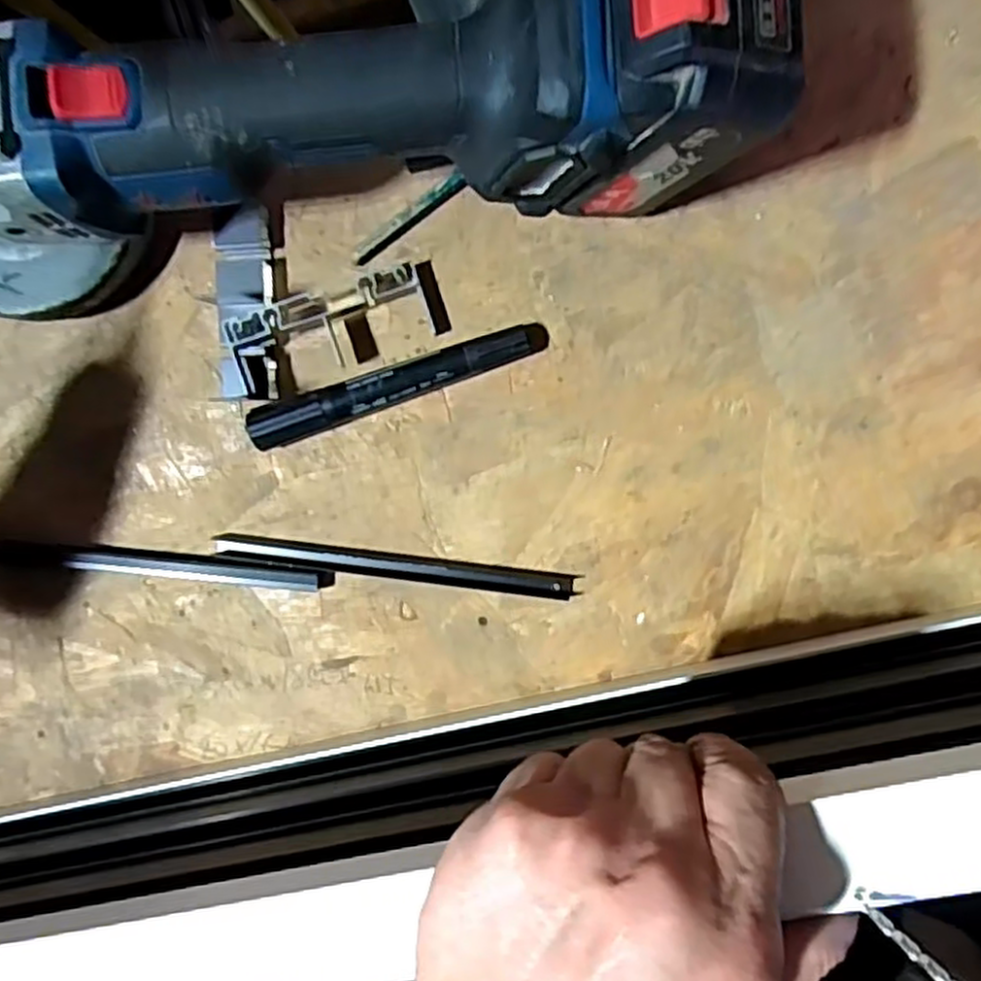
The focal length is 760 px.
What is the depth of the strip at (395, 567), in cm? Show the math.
Edge pixels: (215, 543), (575, 588)
True size across the view ≈ 17.9 cm
Size in the image = √((575 - 215)² + (588 - 543)²) = 363 px
Depth = focal length · true size / size in the image = 760 · 17.9 / 363 = 37.5 cm
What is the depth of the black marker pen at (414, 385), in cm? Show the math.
Edge pixels: (248, 434), (549, 339)
True size across the view ≈ 14.9 cm
Size in the image = √((549 - 248)² + (434 - 339)²) = 316 px
Depth = focal length · true size / size in the image = 760 · 14.9 / 316 = 35.8 cm
